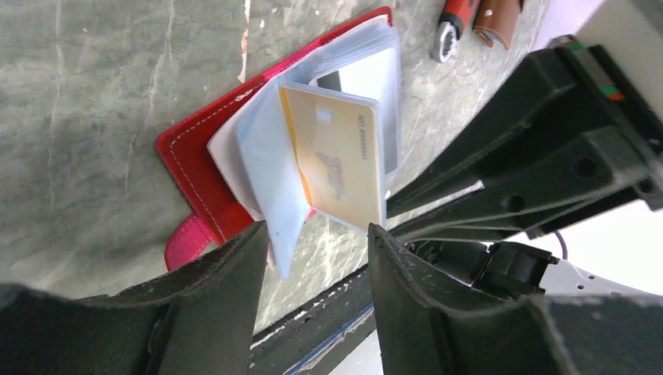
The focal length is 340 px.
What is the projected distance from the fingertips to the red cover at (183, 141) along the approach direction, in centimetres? ~2.2 centimeters
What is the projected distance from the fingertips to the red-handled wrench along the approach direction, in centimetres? ~19.9 centimeters
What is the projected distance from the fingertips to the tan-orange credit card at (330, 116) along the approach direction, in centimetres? ~4.6 centimeters
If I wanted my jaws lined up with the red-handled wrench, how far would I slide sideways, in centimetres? right by 10.5 centimeters
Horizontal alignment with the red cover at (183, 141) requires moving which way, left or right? left
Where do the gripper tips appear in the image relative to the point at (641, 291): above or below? above
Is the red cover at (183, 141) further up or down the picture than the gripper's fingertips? up
